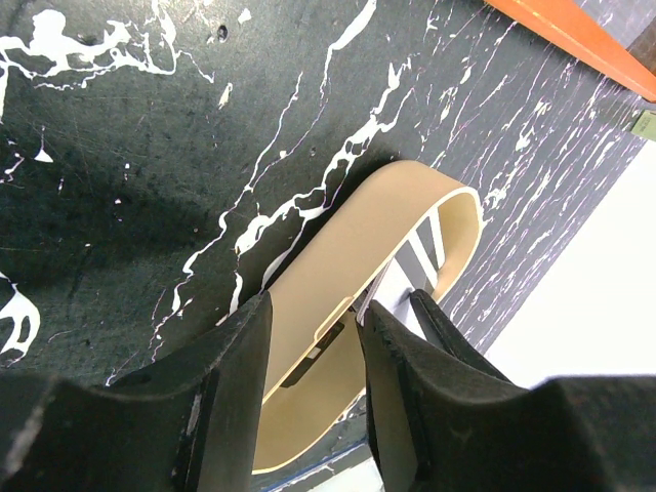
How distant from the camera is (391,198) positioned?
18.9cm

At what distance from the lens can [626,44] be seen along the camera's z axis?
0.35m

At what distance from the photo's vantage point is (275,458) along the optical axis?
0.23 m

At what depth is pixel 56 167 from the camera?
111 mm

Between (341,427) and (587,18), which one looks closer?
(587,18)

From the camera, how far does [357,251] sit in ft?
0.60

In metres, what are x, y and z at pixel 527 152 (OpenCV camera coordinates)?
(0.177, -0.083, 0.342)

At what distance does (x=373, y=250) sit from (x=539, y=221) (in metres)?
0.42

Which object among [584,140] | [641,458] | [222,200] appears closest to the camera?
[641,458]

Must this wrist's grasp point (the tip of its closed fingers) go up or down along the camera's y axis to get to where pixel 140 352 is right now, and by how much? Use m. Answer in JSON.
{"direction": "down", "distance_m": 0.025}

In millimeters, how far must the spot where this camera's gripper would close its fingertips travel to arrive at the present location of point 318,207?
62

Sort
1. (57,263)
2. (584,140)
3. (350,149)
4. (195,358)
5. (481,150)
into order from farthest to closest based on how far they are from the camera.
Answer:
1. (584,140)
2. (481,150)
3. (350,149)
4. (57,263)
5. (195,358)

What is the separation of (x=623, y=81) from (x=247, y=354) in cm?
39.3

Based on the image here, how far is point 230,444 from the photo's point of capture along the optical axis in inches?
3.15

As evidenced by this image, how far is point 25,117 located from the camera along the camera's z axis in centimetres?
10.0

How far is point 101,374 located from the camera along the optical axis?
16.4 centimetres

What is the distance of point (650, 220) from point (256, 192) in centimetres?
82.6

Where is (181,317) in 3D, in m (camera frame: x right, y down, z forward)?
(-0.061, 0.030, 0.177)

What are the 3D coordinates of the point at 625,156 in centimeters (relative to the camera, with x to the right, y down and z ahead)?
(49.4, -15.0, 64.2)

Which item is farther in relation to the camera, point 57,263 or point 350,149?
point 350,149

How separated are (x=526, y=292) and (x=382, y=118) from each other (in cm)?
65.8

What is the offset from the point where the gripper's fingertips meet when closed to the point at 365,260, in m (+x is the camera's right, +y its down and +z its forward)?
(0.022, -0.014, 0.031)

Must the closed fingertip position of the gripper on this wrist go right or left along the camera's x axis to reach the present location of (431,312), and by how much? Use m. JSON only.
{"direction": "right", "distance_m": 0.060}

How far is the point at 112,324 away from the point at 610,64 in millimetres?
343

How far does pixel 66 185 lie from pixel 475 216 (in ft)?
0.64

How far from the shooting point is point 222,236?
166 millimetres

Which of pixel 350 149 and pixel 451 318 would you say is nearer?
pixel 350 149
